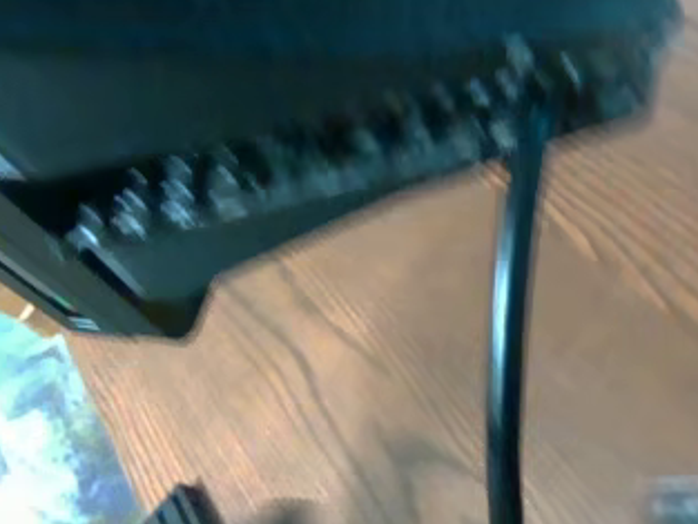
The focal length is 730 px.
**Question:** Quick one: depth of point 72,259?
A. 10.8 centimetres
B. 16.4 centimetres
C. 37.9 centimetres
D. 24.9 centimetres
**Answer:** A.

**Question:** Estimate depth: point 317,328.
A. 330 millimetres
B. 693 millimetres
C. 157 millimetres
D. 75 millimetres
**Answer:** B.

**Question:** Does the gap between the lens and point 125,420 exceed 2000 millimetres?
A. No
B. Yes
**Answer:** A.

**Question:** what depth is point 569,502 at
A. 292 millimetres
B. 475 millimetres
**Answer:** B.

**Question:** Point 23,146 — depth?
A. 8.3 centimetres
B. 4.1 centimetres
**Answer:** A.

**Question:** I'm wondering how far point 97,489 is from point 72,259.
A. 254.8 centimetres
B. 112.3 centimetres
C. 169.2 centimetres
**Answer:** B.

